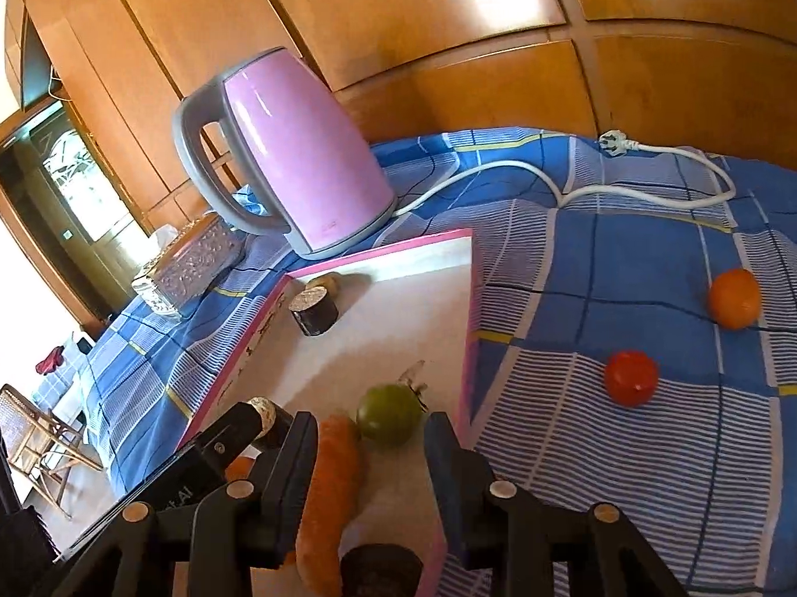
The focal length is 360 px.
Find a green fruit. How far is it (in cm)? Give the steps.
Location: (388, 408)
Opposite edges: (376, 441), (402, 384)
Apparent span = √((402 - 376)² + (441 - 384)²) = 63 px
Real span ≈ 3.2 cm
Depth = focal length · real span / apparent span = 360 · 3.2 / 63 = 18.3 cm
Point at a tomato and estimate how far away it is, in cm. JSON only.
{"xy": [631, 375], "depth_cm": 13.6}
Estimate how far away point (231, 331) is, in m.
0.39
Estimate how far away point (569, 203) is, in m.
0.26
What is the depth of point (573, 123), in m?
0.34
